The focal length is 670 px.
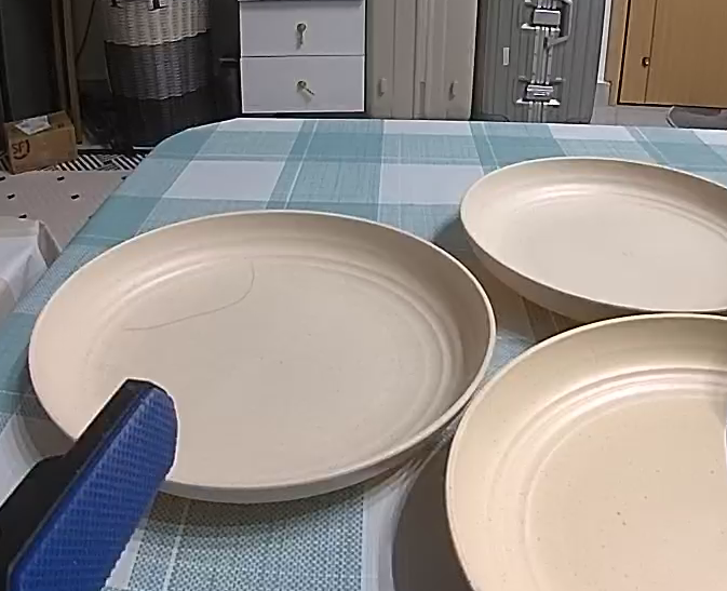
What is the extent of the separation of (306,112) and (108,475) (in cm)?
204.9

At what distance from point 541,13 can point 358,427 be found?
181.3 centimetres

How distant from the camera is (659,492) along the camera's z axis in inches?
9.54

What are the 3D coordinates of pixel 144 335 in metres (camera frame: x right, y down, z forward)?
(-0.120, 0.024, 0.349)

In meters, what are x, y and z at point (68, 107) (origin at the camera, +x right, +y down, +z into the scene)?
(-1.069, -0.625, 2.136)

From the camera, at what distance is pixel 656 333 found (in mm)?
299

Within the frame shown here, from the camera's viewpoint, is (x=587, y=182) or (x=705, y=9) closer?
(x=587, y=182)

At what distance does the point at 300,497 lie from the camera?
24.1 centimetres

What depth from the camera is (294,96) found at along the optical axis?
6.616ft

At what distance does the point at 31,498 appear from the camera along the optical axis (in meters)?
0.078

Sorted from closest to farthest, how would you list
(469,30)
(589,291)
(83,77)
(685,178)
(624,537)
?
(624,537)
(589,291)
(685,178)
(469,30)
(83,77)

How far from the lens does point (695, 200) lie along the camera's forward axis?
0.464 m

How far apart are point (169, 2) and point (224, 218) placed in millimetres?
1770

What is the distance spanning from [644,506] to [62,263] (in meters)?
0.377

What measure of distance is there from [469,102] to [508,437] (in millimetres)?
1824

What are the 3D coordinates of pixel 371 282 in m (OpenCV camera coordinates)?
(0.004, -0.008, 0.384)

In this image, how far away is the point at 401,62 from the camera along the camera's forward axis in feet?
6.274

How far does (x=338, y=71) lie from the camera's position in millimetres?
1958

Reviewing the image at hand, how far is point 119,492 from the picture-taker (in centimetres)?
9.3

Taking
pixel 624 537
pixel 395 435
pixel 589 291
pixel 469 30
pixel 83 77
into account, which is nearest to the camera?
pixel 624 537

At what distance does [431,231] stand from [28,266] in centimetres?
43.7

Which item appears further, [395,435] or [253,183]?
[253,183]

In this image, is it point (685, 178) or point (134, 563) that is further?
point (685, 178)
